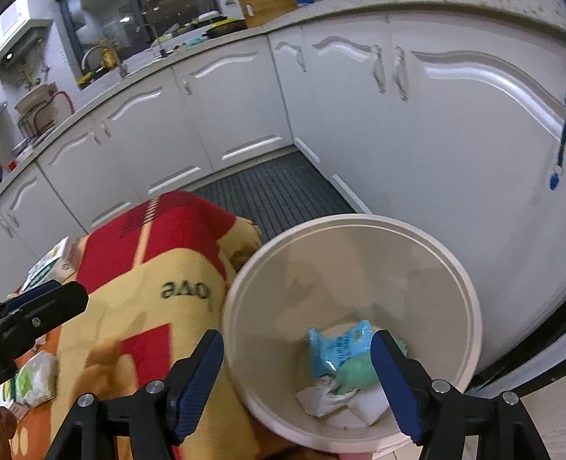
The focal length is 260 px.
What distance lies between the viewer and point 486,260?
326 millimetres

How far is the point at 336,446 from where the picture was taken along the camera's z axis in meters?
0.140

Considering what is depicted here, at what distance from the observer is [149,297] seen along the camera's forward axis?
0.205 meters

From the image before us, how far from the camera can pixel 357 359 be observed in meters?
0.361

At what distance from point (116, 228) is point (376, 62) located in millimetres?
546

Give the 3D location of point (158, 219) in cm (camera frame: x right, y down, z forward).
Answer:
(-15.4, -1.7, 29.6)

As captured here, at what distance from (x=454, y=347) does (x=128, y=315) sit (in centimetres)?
32.8

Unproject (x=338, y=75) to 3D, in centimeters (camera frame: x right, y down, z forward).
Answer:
(14.1, -42.2, 59.4)

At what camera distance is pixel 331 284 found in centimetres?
37.5

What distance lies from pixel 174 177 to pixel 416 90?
1.270 m

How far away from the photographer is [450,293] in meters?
0.235

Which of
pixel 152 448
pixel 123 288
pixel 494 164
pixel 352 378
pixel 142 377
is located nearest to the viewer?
pixel 152 448

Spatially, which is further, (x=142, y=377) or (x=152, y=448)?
(x=142, y=377)

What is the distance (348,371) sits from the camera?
347 mm

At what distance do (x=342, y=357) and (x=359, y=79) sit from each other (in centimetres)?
58.9

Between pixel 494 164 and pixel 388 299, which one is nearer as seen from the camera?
pixel 494 164

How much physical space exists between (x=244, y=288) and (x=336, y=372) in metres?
0.221

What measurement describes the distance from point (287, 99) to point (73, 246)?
3.781 feet

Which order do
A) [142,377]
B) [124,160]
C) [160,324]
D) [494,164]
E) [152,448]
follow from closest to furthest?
[152,448]
[142,377]
[160,324]
[494,164]
[124,160]

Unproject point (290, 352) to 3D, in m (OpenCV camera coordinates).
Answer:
(0.011, 0.201, 0.393)

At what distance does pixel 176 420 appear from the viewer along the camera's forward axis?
5.7cm

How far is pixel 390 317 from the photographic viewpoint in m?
0.384
